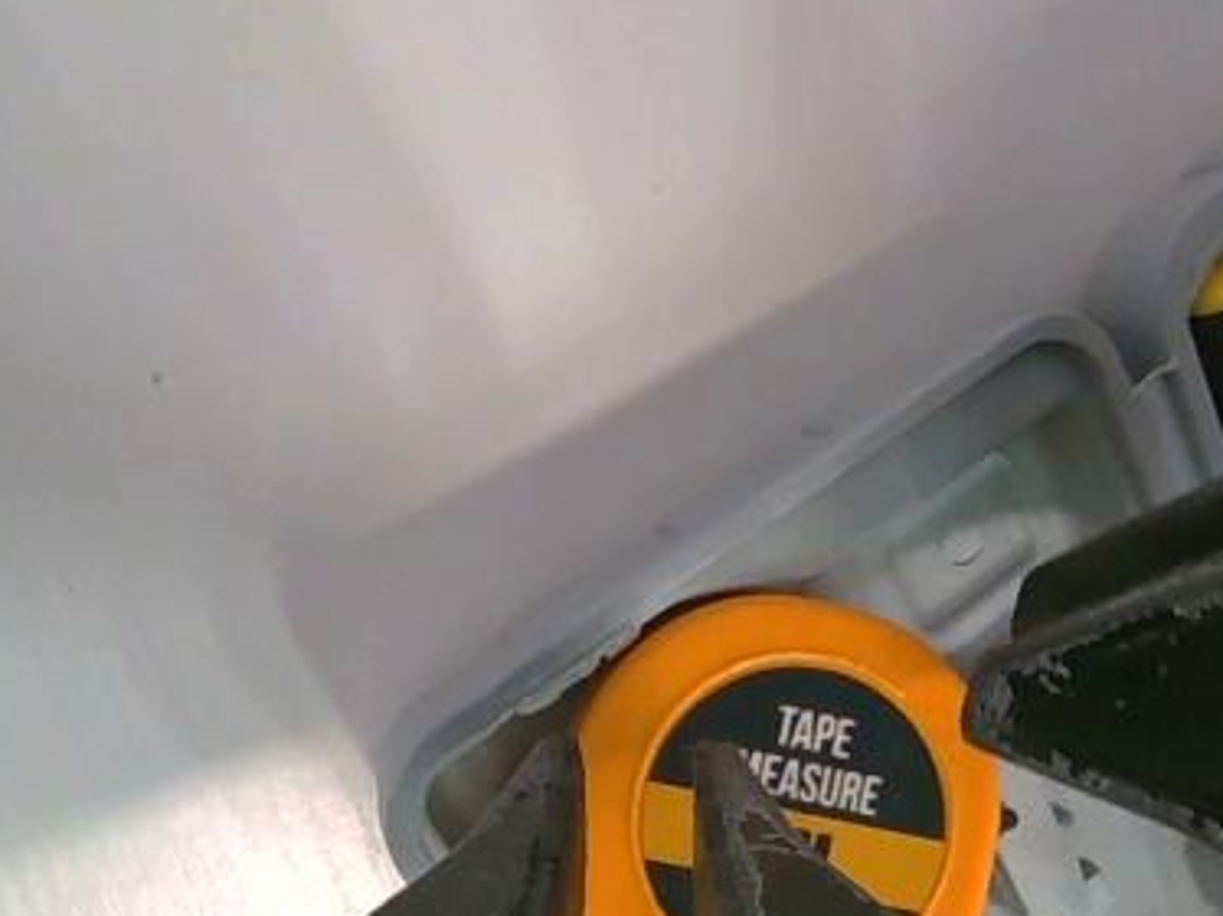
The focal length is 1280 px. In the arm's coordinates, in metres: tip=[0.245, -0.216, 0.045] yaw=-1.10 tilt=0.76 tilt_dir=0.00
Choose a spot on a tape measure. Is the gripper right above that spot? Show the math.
Tape measure: pixel (835, 701)
Spot straight below the gripper: (613, 762)
Error right in the image ≈ 0.028 m
Error up in the image ≈ 0.006 m
Image right, in the arm's axes = (cos(yaw), sin(yaw)) = (cos(-1.10), sin(-1.10)) = (0.454, -0.891)
Image up, in the arm's axes = (-sin(yaw), cos(yaw)) = (0.891, 0.454)
Move = error right × image right + error up × image up = 0.028 × (0.454, -0.891) + 0.006 × (0.891, 0.454) = (0.018, -0.022) m
Target = tip + move = (0.245, -0.216) + (0.018, -0.022) = (0.263, -0.238) m
Length of the move = √(0.018² + (-0.022)²) = 0.028 m
Lined up (within 0.02 m)? 0.028 ≥ 0.02, so no
